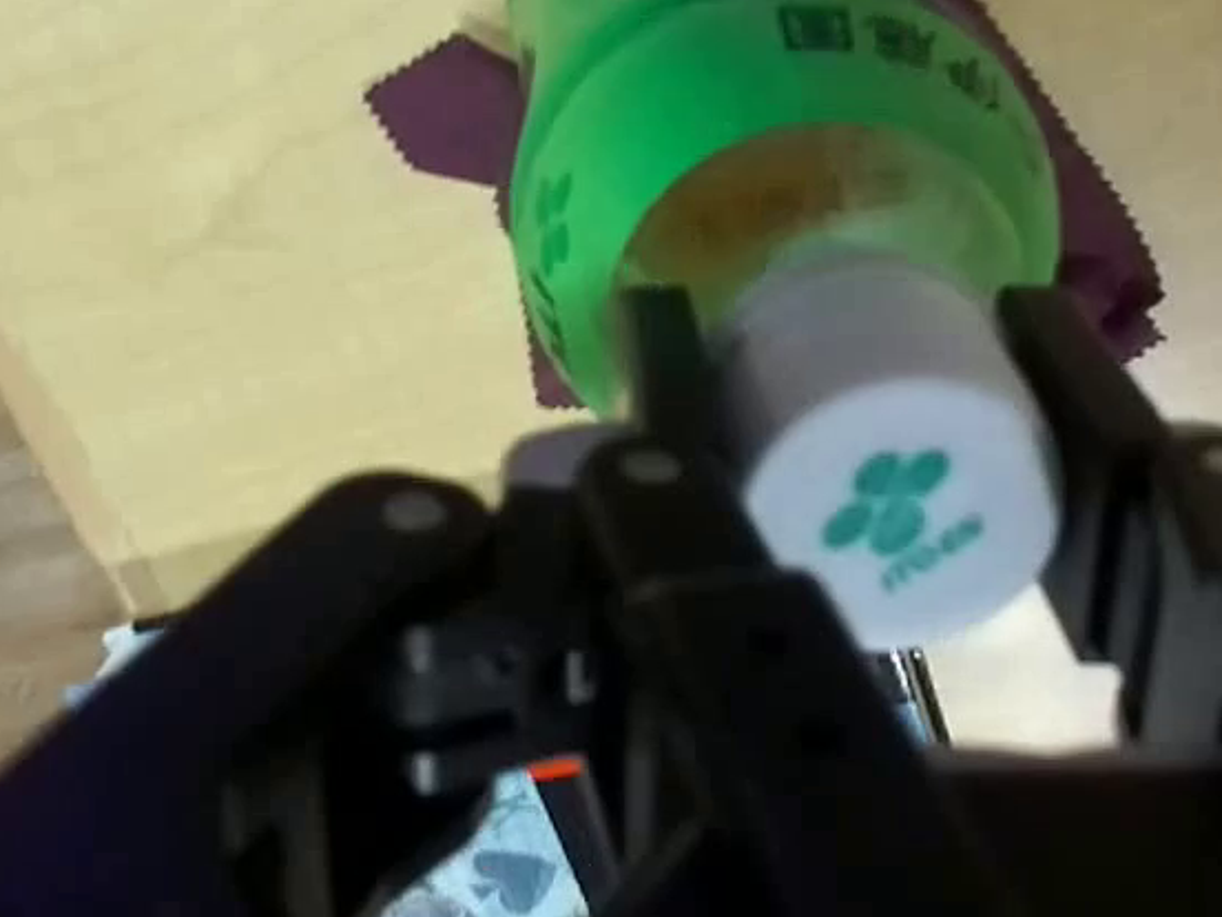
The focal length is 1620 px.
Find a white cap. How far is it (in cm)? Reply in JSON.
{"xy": [893, 437], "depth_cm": 14.2}
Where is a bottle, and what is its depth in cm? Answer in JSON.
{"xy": [784, 149], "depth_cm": 17.4}
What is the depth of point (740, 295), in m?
0.161
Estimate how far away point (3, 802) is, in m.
0.091
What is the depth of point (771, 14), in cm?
18.4
